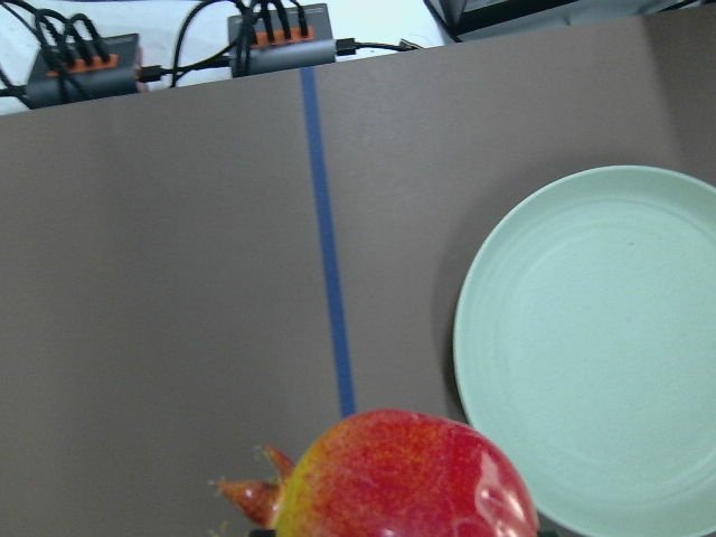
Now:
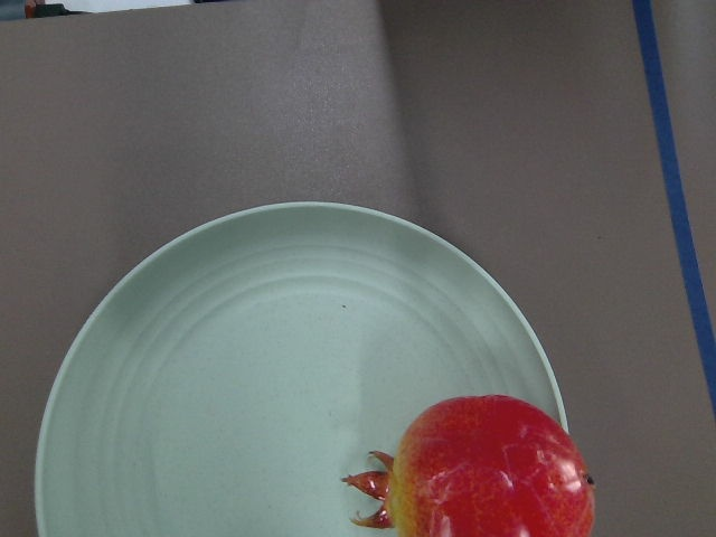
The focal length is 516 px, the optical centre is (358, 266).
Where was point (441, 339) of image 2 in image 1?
out of view
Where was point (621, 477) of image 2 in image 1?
out of view
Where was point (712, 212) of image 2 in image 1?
out of view
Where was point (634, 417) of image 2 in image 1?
out of view
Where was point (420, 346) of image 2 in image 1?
out of view
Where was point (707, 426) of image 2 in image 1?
out of view
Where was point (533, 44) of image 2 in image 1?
out of view
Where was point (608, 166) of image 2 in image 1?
out of view
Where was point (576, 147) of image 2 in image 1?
out of view
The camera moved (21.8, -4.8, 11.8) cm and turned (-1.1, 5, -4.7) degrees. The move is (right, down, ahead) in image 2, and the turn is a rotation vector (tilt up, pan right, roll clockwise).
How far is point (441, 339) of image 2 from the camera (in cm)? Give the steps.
Same point in image 1: out of view, so can't triangulate
Depth: about 25.7 cm
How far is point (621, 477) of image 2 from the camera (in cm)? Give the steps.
Same point in image 1: out of view, so can't triangulate
Depth: about 26.2 cm
